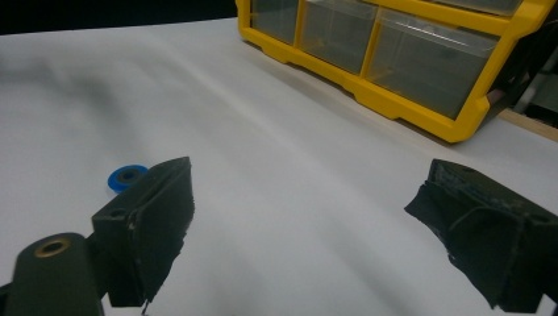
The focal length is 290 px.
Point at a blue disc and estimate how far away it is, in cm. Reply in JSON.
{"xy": [126, 174], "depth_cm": 21.4}
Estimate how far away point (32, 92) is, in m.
0.309
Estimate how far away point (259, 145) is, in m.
0.268
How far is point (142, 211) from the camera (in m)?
0.069
